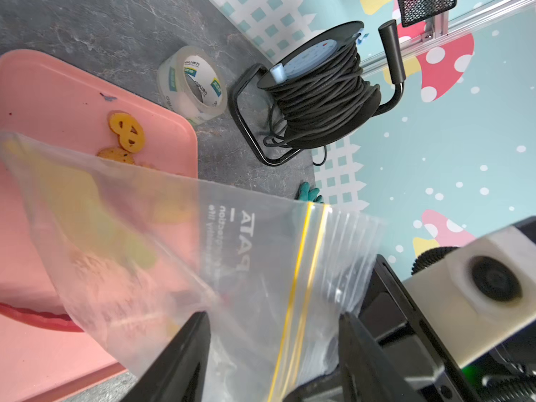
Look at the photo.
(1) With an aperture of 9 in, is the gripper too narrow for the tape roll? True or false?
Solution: false
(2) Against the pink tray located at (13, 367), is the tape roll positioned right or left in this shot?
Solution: right
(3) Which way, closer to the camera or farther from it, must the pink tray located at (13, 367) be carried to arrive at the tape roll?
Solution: farther
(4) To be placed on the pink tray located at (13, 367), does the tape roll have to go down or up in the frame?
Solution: down
